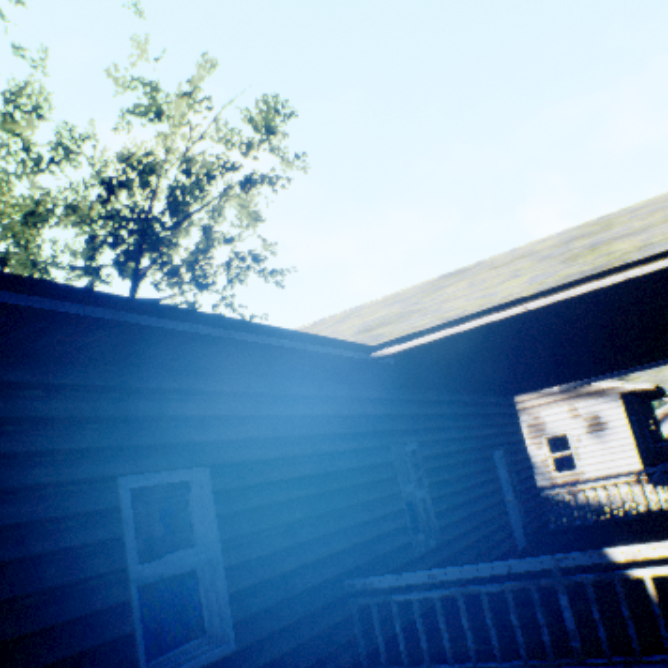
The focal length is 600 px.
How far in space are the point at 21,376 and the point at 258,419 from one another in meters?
2.67

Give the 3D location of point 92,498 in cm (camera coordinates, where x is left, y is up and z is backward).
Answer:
(182, -124, -452)

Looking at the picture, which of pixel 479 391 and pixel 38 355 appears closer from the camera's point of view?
pixel 38 355

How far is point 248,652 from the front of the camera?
17.6 feet

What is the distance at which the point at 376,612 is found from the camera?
22.0 feet

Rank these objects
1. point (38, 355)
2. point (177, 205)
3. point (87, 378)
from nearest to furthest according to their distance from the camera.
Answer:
point (38, 355) → point (87, 378) → point (177, 205)

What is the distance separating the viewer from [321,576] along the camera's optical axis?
260 inches

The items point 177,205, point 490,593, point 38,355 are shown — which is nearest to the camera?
point 38,355

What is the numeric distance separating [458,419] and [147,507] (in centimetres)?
621

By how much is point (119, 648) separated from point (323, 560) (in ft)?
9.26

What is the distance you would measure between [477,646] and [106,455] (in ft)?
16.6

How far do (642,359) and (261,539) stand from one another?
429 inches

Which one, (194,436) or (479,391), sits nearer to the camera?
(194,436)

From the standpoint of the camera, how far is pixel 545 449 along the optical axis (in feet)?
76.8

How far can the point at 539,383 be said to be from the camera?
1418cm

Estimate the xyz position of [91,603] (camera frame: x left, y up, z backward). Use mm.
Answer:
(1726, -1919, -4251)

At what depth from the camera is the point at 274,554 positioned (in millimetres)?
6068

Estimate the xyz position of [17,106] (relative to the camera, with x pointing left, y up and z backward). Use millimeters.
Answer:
(10967, 7879, -20948)

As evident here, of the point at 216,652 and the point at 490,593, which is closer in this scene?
the point at 216,652

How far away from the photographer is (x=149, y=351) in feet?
16.1

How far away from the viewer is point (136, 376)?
523 cm

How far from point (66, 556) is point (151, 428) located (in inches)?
50.0

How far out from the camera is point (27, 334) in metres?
3.93
